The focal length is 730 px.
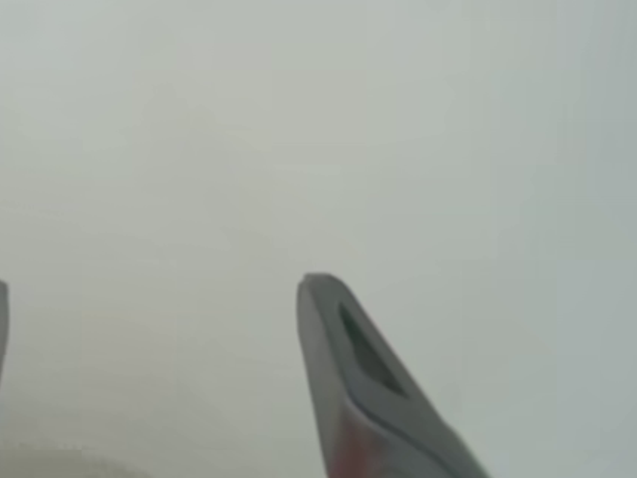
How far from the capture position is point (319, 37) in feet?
1.29

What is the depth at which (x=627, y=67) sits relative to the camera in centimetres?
49.1

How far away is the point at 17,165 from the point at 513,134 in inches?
11.79

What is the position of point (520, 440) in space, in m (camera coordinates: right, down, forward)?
(0.175, 0.178, 0.679)

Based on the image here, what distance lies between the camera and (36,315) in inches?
16.13

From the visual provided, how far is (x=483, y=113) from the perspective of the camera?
1.524 ft

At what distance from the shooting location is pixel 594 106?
498 mm

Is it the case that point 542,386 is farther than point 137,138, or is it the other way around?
point 542,386

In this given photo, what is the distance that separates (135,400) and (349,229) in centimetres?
18.1

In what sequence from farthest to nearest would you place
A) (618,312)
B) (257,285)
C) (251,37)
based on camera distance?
(618,312) > (257,285) > (251,37)

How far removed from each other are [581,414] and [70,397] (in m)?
0.46

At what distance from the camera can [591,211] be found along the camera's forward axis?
1.802ft

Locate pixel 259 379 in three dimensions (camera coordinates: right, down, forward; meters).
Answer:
(-0.042, 0.099, 0.512)

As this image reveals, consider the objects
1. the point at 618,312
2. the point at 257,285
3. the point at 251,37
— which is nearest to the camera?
the point at 251,37

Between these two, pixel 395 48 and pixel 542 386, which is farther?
pixel 542 386

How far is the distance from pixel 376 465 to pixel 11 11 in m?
0.31

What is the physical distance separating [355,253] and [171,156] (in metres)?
0.15

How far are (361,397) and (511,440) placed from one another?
2.062 feet

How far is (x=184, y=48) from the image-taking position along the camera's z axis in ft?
1.20

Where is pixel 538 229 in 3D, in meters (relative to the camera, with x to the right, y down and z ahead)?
(0.147, -0.006, 0.539)

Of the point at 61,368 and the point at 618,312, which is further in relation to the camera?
the point at 618,312

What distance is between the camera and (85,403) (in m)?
0.46

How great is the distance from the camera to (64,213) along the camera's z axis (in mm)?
383
